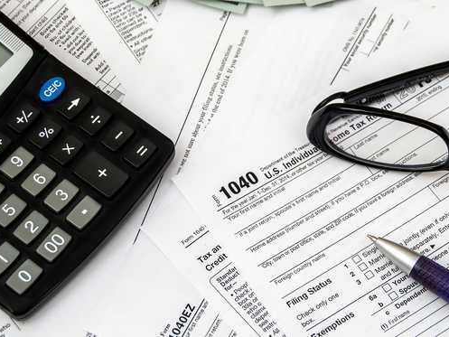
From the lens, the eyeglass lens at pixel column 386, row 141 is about 44.3 centimetres away.
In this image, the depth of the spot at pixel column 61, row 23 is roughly 46.7 centimetres.
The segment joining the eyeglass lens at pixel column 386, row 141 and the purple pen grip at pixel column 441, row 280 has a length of 6.7 centimetres.
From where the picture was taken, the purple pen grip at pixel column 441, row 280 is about 41.1 centimetres away.
